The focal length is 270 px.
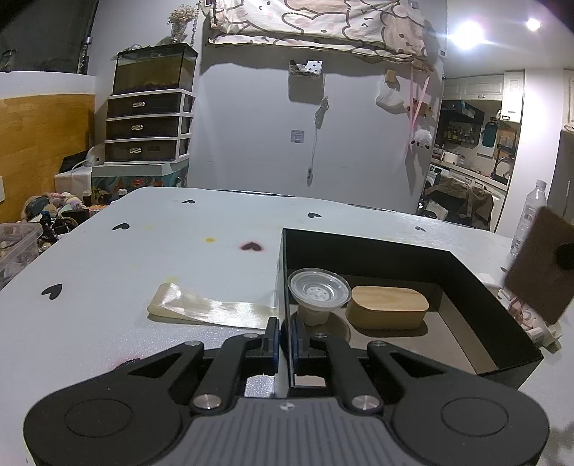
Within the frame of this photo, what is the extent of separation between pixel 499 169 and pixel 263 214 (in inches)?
102.98

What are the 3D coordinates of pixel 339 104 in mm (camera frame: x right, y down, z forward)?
(226, -675, 989)

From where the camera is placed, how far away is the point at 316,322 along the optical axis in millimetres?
226

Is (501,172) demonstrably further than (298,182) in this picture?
Yes

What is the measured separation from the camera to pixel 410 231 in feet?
1.713

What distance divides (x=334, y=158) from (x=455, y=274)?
3.214 ft

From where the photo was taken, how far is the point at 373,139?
1065 millimetres

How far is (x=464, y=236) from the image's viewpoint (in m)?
0.569

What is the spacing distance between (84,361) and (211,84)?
1.144 metres

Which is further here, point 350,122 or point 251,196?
point 350,122

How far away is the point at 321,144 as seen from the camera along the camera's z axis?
3.544 ft

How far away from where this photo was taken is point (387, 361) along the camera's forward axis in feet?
0.251

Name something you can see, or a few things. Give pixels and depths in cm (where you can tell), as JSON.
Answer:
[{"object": "clear plastic cup", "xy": [319, 291]}, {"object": "oval wooden case", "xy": [389, 307], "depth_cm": 23.2}]

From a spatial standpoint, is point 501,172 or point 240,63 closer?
point 240,63

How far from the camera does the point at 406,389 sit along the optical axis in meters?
0.060

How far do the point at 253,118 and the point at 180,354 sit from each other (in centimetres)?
113.5

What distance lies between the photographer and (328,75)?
36.32 inches

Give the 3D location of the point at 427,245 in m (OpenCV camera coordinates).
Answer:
(0.271, -0.031, 0.467)
